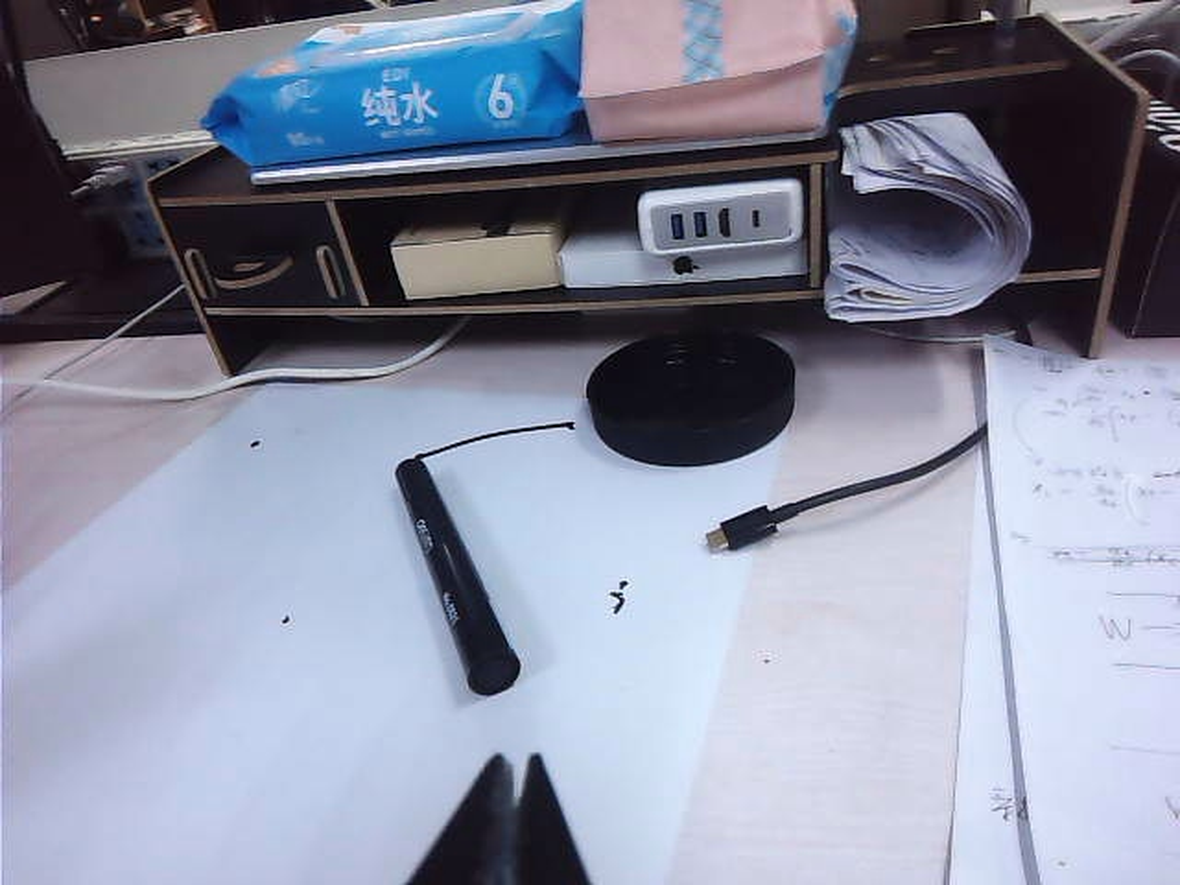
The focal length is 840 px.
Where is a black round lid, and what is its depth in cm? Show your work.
Position in the image: (683, 401)
Opposite edges: (591, 407), (793, 391)
Size in the image = √((793 − 591)² + (407 − 391)²) = 203 px
True size ≈ 9.3 cm
Depth = focal length × true size ÷ size in the image = 840 × 9.3 ÷ 203 = 38.5 cm
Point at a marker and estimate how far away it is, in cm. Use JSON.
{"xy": [489, 659], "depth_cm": 27.7}
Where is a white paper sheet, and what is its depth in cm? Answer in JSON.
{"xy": [240, 705], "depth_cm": 29.4}
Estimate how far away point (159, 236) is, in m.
0.703
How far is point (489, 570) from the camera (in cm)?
33.3
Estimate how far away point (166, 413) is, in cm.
48.5
